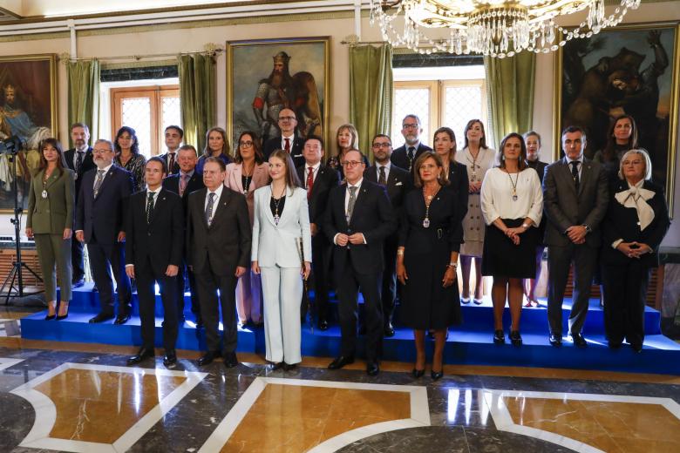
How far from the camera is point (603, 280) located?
161 inches

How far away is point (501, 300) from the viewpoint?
4121 millimetres

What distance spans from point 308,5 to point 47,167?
11.3 feet

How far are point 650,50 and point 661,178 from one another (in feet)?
4.50

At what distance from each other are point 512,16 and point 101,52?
5.63 m

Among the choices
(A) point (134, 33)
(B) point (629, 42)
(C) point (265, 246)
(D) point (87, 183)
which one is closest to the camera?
(C) point (265, 246)

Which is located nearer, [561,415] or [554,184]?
[561,415]

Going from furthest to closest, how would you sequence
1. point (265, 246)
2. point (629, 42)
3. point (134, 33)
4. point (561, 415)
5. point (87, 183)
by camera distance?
point (134, 33) → point (629, 42) → point (87, 183) → point (265, 246) → point (561, 415)

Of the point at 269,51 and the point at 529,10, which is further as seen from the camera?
the point at 269,51

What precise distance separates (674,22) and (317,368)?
5.14 m

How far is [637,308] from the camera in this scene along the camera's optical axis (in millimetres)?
3973

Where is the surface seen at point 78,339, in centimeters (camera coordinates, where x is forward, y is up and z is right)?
(472, -106, -245)

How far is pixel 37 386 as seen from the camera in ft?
12.3

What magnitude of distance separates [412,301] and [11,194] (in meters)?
6.10

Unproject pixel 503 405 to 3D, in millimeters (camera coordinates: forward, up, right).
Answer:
(3389, -1203, 1097)

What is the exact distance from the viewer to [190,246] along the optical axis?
4129 millimetres

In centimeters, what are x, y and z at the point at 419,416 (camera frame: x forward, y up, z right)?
(320, -121, 51)

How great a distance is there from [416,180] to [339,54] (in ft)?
9.72

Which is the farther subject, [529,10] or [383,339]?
[383,339]

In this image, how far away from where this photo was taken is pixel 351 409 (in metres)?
3.32

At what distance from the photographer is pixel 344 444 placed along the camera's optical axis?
2.86m

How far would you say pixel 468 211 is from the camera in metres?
4.72

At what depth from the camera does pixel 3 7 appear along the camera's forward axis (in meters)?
6.52
